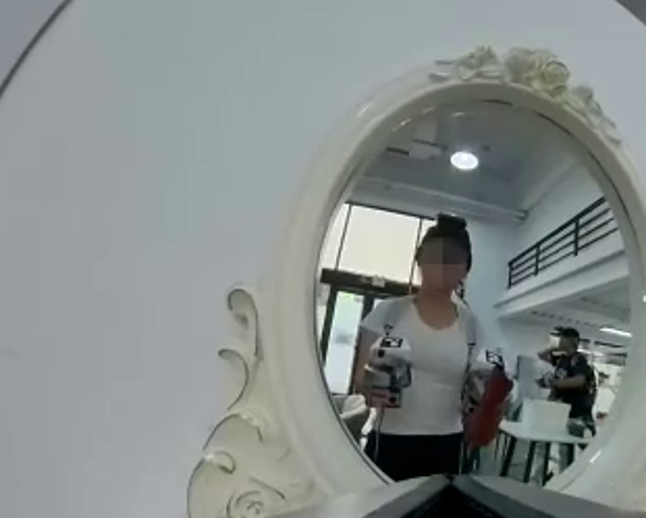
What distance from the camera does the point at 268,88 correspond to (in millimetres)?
424

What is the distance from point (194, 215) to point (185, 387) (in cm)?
18.8

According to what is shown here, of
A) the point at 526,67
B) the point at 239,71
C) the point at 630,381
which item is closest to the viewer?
the point at 630,381

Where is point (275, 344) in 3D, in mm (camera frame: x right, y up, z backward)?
(-51, -84, -325)

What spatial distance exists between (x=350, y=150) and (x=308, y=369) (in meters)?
0.245

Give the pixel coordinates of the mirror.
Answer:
(472, 304)

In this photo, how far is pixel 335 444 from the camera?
29.9cm

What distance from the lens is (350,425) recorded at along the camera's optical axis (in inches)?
12.58

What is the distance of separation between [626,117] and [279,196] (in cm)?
57.1

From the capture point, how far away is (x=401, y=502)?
0.243 ft

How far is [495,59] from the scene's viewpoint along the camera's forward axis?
1.224 feet

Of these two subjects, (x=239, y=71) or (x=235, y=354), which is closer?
(x=235, y=354)

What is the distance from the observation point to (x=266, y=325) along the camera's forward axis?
0.331 meters

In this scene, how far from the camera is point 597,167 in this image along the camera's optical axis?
0.352 metres

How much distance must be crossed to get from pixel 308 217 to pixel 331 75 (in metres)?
0.206

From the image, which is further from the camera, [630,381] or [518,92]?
[518,92]

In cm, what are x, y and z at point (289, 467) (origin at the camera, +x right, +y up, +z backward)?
(-4.8, -20.8, -29.3)

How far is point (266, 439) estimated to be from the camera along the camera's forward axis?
304 mm
